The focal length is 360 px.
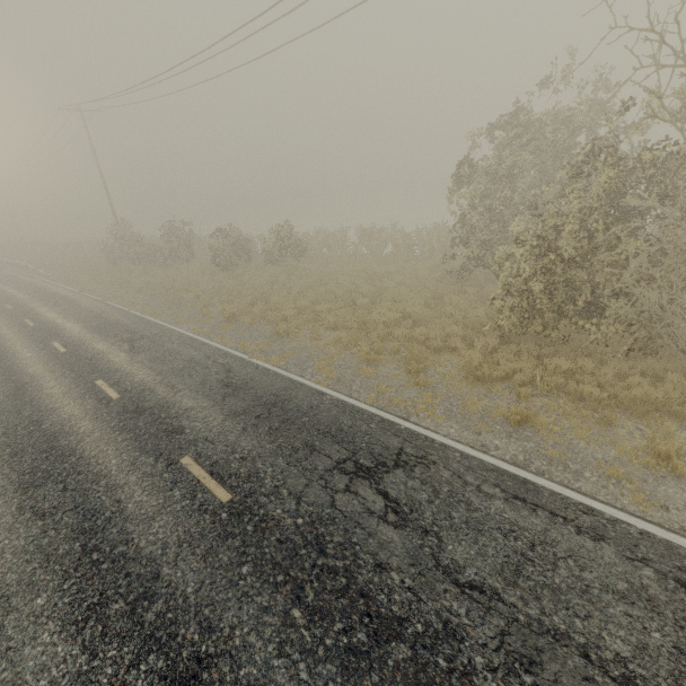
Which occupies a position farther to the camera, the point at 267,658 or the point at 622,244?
the point at 622,244

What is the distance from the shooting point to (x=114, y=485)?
22.9 ft

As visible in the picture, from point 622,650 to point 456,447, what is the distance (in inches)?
137

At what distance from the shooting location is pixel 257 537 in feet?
18.4

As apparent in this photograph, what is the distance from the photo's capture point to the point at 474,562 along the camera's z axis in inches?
195

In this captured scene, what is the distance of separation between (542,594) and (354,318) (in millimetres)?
10061

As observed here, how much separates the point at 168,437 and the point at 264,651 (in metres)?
5.19

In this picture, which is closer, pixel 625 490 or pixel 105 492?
pixel 625 490

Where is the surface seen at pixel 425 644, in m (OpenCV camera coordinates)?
(0.95, 3.46, 4.14)

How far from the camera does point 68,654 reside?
14.7 ft

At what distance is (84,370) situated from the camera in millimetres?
11946

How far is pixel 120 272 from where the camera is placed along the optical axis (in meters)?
27.1

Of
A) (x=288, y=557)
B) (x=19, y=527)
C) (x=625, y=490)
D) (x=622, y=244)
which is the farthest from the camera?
(x=622, y=244)

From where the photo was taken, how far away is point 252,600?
4.78m

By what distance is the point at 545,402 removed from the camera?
822 centimetres

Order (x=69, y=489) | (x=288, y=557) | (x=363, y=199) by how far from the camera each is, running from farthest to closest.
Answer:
(x=363, y=199) → (x=69, y=489) → (x=288, y=557)

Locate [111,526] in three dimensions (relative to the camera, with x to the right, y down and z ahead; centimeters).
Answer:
(-400, 316, 613)

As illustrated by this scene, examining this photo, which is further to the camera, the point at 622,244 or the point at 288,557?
the point at 622,244

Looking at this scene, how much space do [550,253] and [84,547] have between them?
10649mm

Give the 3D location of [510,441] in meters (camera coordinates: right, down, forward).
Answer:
(3.35, 1.97, 7.28)

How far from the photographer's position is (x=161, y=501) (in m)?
6.49

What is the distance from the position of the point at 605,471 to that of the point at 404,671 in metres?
4.82

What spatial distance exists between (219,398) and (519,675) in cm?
788
